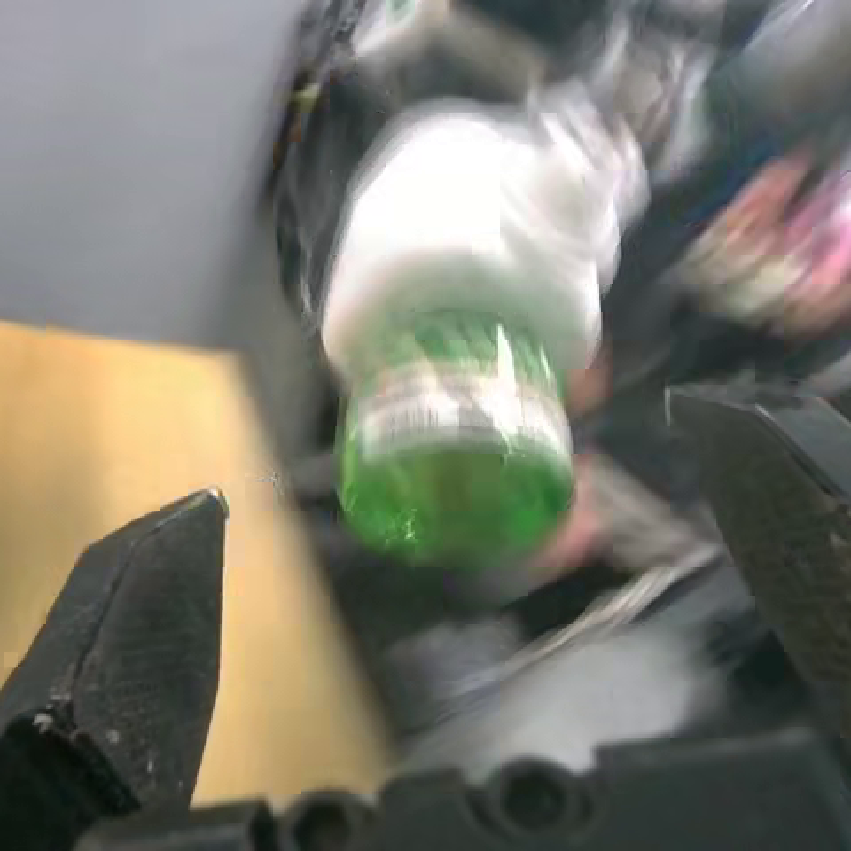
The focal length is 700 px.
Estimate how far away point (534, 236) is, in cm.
12.0
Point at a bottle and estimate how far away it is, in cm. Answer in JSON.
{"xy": [479, 247], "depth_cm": 11.6}
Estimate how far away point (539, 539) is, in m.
0.10
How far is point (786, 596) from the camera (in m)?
0.08
